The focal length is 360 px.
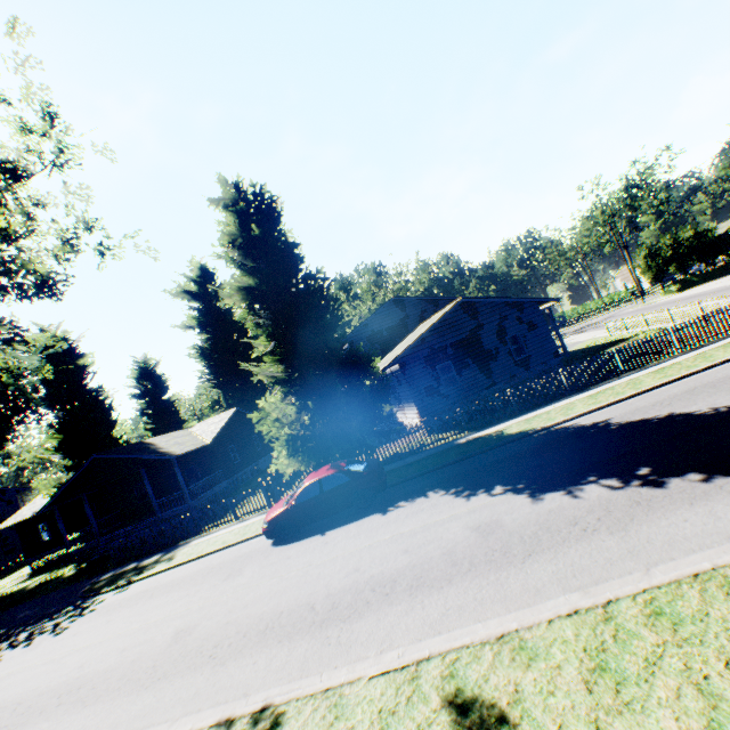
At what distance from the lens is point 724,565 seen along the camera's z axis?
4.76 m

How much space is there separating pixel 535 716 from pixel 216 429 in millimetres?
31218

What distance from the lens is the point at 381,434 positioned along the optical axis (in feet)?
61.1

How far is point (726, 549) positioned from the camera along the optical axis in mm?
5148

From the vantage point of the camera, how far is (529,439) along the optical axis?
13.1m

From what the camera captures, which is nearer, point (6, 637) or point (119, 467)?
point (6, 637)

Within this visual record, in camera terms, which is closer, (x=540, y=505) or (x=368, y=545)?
(x=540, y=505)

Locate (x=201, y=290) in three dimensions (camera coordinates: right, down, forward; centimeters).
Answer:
(-1843, -841, 4109)

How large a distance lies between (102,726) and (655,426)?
560 inches

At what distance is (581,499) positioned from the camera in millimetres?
7895

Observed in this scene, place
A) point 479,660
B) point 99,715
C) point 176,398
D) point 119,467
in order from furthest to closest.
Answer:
point 176,398 → point 119,467 → point 99,715 → point 479,660

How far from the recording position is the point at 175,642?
8867 mm

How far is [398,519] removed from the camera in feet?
35.3

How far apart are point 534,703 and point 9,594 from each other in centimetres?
3525

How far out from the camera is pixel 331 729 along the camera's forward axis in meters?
4.71

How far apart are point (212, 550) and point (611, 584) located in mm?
14617

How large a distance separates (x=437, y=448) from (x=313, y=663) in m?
11.3

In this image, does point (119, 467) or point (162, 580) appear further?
point (119, 467)

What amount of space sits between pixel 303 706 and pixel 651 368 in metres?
17.1

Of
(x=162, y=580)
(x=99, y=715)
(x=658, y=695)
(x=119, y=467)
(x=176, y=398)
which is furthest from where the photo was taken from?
(x=176, y=398)

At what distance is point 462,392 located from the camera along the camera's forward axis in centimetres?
2142

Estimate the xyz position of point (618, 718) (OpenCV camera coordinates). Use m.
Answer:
(2.48, 3.45, 3.57)

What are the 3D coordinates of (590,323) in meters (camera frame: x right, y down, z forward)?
(31.90, -5.90, 51.69)
